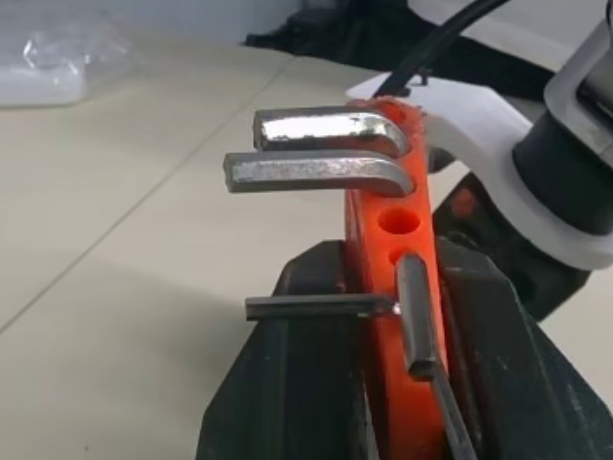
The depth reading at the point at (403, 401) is 0.066 m.
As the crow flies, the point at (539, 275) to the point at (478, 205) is 0.031 m.
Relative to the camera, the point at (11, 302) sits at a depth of 0.332 m.
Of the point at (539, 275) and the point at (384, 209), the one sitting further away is the point at (539, 275).
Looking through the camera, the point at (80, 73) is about 0.529 m away.
